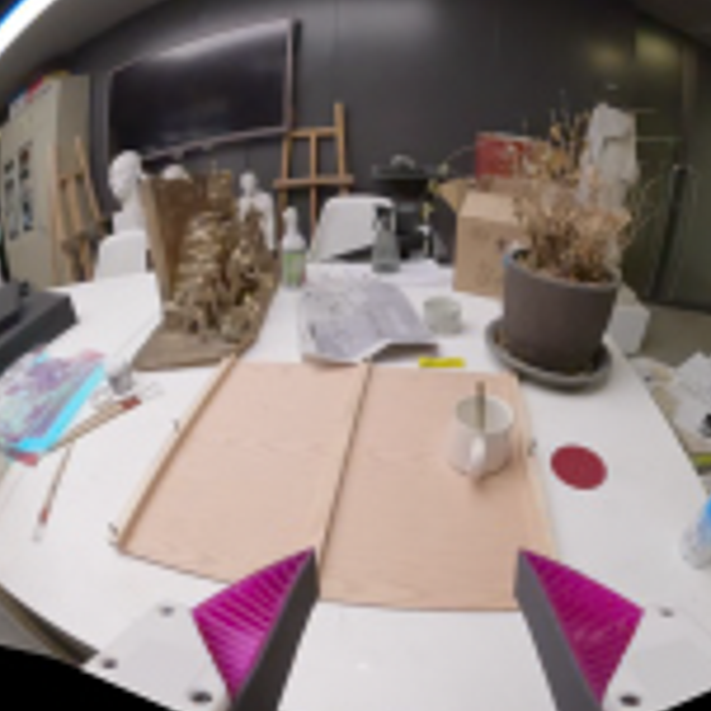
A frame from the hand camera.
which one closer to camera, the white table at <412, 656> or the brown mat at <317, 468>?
the white table
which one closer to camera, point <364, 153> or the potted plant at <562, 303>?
the potted plant at <562, 303>
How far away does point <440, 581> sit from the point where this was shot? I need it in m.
around 0.401 meters
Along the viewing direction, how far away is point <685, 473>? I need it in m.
around 0.489 meters
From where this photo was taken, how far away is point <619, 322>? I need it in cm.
around 209.7 centimeters
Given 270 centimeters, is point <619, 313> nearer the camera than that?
yes
